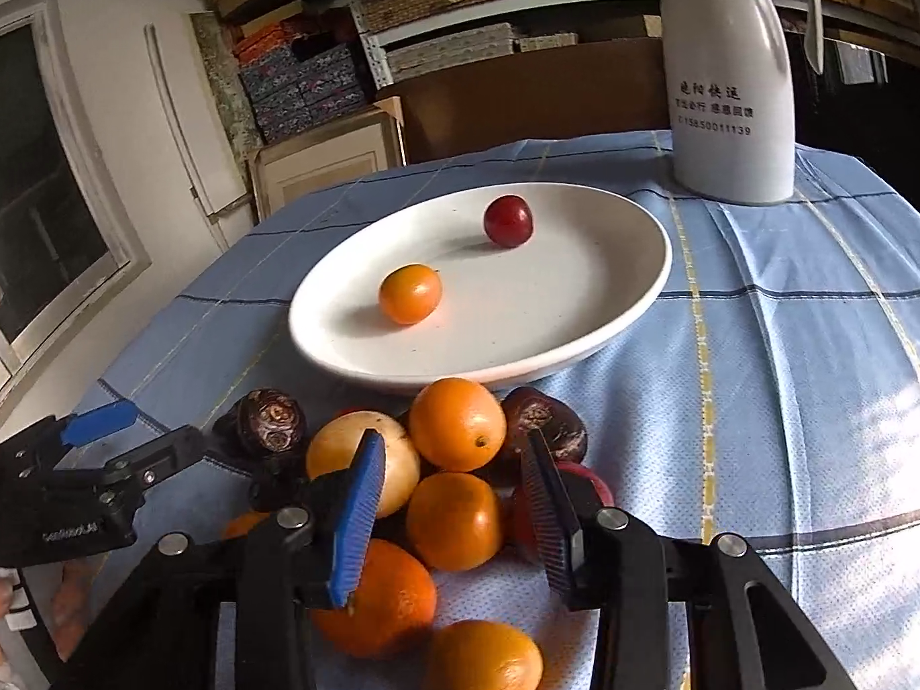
Is the red fruit at (509, 222) wider than 7 cm in width?
A: Yes
B: No
-> B
Would the robot find the smaller orange fruit at (409, 294) too wide for its fingers, which open to 8 cm?
A: No
B: Yes
-> A
Horizontal position check: is the white jug right or left of the red fruit at (509, 222) in the image?
A: right
B: left
-> A
The location of the small orange fruit at (483, 667): how do I move the white jug at (725, 50) there, using the camera's left/right, up/down and forward/back?
A: right by 22.6 cm, down by 33.8 cm, back by 14.7 cm
B: left by 22.6 cm, down by 33.8 cm, back by 14.7 cm
C: left by 22.6 cm, up by 33.8 cm, back by 14.7 cm
D: right by 22.6 cm, up by 33.8 cm, back by 14.7 cm
-> B
What vertical direction in the picture is the red fruit at (509, 222) from the white jug, up or down?
A: up
B: down
-> B
The smaller orange fruit at (409, 294) is staying where it is; to get the small orange fruit at (483, 667) there, must it go farther from the camera or closer to it?
A: closer
B: farther
-> B
